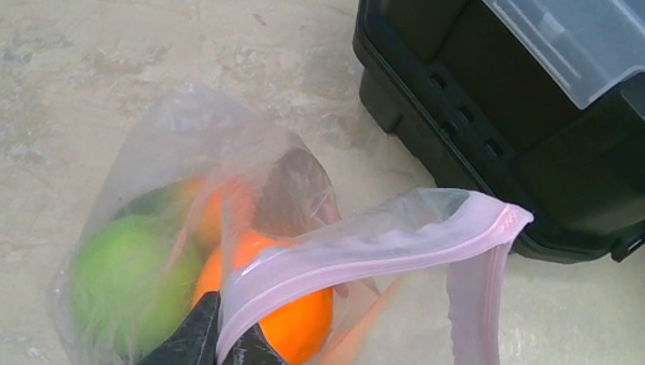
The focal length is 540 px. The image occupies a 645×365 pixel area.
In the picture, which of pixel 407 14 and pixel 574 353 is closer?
pixel 407 14

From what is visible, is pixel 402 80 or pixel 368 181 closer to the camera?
pixel 402 80

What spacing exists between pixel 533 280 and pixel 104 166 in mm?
341

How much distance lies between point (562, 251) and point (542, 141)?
2.88 inches

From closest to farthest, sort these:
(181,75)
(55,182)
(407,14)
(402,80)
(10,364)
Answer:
(407,14) → (402,80) → (10,364) → (55,182) → (181,75)

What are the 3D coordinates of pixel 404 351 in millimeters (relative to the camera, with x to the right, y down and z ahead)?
(59, 124, 396)

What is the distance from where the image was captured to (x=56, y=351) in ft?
1.213

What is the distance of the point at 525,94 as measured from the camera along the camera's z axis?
0.268 metres

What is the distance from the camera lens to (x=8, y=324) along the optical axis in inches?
14.62

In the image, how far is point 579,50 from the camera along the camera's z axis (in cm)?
23.7

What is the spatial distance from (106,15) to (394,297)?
1.091 feet

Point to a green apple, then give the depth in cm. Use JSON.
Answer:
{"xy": [124, 282], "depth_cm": 28.9}

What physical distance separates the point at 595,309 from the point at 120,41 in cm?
42.9

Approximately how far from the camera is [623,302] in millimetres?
422

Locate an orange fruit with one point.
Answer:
(286,314)

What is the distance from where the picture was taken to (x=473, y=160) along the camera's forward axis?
0.319 meters

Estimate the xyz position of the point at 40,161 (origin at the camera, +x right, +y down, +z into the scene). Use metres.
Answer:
(-0.227, -0.018, 0.408)

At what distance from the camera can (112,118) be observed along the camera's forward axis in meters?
0.423

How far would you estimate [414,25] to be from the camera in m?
0.307
